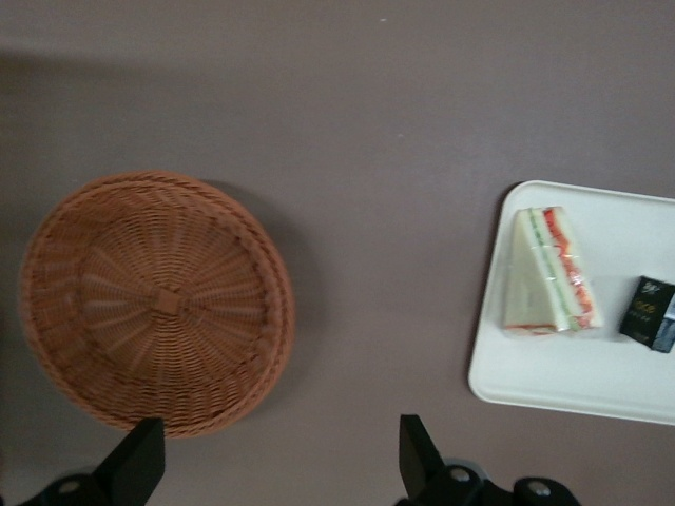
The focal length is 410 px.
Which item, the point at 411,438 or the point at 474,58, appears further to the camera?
the point at 474,58

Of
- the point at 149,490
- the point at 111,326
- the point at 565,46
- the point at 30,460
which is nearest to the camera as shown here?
the point at 149,490

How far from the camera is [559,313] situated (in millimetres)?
381

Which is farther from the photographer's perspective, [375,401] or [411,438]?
[375,401]

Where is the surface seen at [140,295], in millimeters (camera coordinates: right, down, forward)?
(-230, 43, 469)

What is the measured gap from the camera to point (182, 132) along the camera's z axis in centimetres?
45.1

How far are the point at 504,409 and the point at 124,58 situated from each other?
59.7 centimetres

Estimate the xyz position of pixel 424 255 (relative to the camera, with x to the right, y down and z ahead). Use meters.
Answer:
(0.097, -0.003, 0.472)

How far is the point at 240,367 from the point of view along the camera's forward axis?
0.479m

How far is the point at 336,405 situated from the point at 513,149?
364 millimetres

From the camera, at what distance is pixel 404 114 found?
17.55 inches

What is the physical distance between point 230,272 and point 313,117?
0.641 feet

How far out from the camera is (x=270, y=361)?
1.444 feet

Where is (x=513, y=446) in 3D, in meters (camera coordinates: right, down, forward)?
(0.217, 0.236, 0.510)

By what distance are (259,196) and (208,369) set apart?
214 millimetres

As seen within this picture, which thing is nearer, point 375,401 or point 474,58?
point 474,58

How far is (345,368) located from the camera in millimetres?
495

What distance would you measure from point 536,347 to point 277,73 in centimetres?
43.3

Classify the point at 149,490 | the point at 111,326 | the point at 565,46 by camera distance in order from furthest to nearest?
the point at 111,326
the point at 565,46
the point at 149,490

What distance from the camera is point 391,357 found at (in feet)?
1.616

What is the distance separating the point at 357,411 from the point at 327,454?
0.070m

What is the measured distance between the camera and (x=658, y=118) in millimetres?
442

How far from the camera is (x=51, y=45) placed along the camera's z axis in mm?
438
